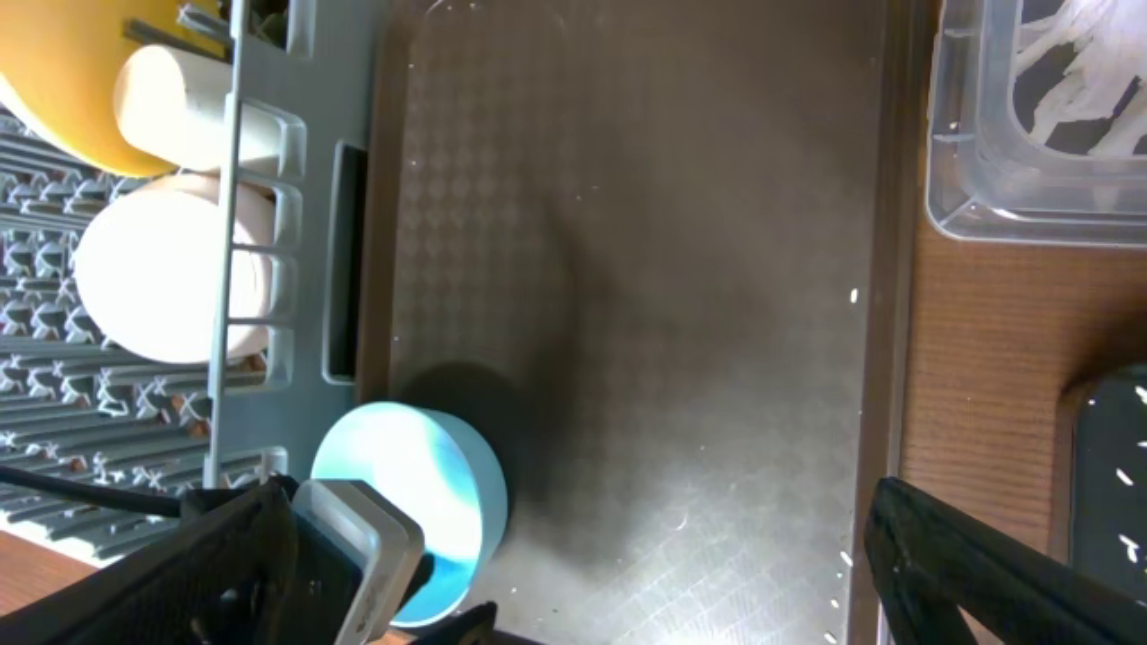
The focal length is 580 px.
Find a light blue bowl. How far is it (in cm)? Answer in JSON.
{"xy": [400, 447], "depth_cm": 33.6}
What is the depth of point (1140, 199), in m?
0.216
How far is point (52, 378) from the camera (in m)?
0.507
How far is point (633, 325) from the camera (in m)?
0.307
